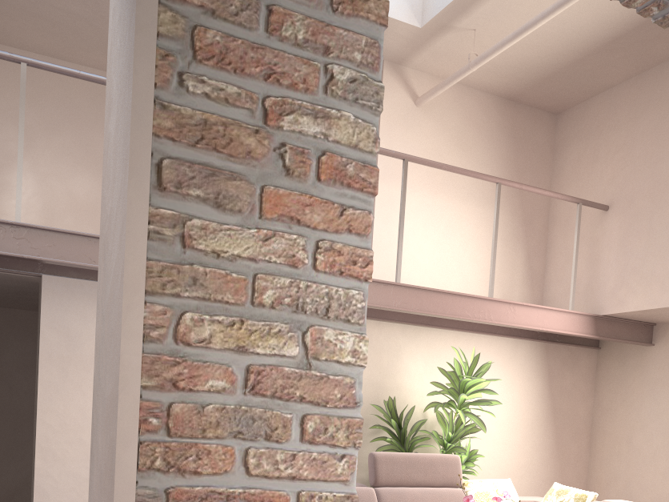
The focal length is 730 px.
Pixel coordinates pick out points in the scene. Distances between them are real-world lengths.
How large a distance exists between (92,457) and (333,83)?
87cm

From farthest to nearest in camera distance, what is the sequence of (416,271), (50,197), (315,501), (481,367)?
(50,197) > (416,271) > (481,367) > (315,501)

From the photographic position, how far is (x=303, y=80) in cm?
142

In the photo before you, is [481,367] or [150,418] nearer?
[150,418]

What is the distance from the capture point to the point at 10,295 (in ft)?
21.0

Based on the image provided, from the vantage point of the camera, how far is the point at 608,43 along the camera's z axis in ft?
20.5

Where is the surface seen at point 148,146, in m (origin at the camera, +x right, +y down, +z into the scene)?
(-0.30, -0.16, 1.28)

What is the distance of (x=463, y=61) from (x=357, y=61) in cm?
553

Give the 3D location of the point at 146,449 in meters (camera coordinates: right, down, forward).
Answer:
(-0.32, 0.32, 1.19)

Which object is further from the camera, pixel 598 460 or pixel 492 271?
pixel 598 460

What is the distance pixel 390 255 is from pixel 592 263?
1.86m

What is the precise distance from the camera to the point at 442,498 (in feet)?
16.9

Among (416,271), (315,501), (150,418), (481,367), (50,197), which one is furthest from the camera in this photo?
(50,197)

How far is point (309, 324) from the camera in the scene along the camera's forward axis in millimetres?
1353

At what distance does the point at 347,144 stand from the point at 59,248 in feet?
12.2

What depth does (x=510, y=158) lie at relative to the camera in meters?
7.30

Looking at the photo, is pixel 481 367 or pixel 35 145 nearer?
pixel 481 367

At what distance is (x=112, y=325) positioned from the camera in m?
1.32

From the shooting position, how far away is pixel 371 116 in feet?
4.84

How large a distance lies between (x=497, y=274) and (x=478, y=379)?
1605 mm

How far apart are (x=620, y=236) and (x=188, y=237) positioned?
5.84 meters

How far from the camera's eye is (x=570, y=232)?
7056mm

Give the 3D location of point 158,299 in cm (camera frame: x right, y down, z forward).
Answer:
(-29, 8, 125)
